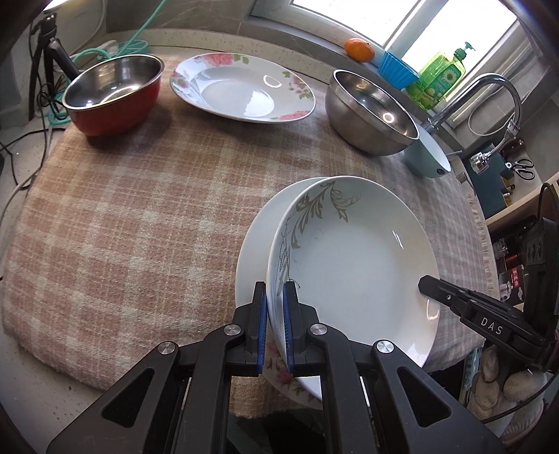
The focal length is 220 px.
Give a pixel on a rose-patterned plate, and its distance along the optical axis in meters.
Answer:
(254,240), 0.138 meters

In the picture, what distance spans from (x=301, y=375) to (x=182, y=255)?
0.121 m

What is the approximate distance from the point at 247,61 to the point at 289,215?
27.2 cm

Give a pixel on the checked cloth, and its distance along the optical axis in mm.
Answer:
(139, 217), 148 mm

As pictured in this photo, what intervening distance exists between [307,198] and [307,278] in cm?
5.7

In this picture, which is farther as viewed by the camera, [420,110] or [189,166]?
[420,110]

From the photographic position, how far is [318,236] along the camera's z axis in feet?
0.529

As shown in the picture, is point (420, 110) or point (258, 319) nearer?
point (258, 319)

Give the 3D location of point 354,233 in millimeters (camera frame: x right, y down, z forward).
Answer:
(68, 2, 176)

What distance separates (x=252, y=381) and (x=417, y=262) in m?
0.185

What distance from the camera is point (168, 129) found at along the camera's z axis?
184 millimetres

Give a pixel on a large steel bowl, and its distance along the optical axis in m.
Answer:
(370, 104), 0.270 m

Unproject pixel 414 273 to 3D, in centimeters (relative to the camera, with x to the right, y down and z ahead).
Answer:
(13.8, 4.2, 17.8)

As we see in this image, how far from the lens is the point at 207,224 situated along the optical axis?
16.6 centimetres

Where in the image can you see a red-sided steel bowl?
(111,94)

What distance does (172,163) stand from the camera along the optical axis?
6.86 inches

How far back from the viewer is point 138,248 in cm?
13.9

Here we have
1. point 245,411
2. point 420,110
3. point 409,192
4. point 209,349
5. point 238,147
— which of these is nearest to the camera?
point 209,349

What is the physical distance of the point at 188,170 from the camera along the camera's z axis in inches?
6.99

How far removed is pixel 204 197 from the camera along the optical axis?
17.3cm

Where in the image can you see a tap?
[467,90]

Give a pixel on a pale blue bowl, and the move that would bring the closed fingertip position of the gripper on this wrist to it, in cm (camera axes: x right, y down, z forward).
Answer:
[428,157], offset (24.1, -15.2, 13.0)

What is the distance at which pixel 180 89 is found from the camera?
17.4cm
